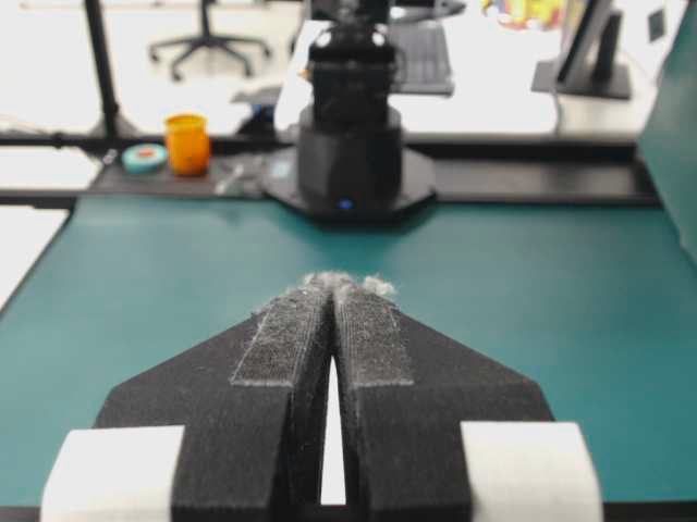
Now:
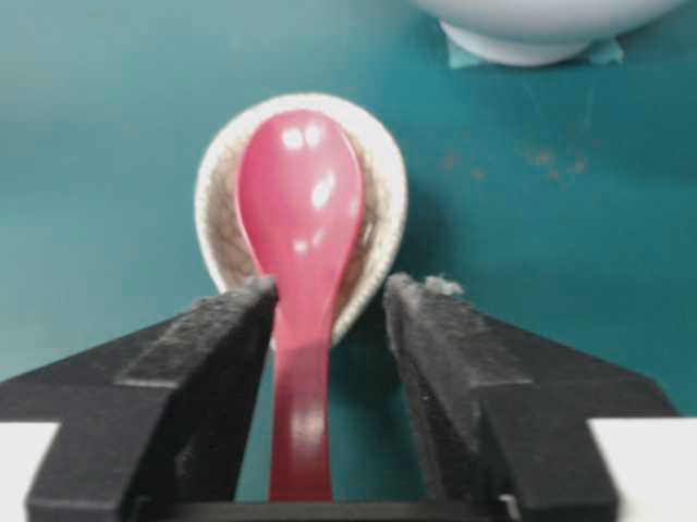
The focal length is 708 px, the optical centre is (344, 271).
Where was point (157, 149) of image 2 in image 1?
out of view
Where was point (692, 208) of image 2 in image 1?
out of view
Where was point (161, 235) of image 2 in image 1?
out of view
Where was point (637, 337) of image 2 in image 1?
out of view
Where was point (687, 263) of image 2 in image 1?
out of view
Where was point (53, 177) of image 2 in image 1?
out of view
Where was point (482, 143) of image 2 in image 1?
out of view
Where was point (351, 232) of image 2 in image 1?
out of view
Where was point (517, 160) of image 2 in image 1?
out of view
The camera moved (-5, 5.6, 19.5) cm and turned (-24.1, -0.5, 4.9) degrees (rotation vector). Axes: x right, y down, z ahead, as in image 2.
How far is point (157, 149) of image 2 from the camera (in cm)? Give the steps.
Same point in image 1: out of view, so can't triangulate
Depth by eye ≈ 26.0 cm
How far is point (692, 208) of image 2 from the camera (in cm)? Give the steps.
Same point in image 1: out of view, so can't triangulate
Depth by eye ≈ 23.7 cm
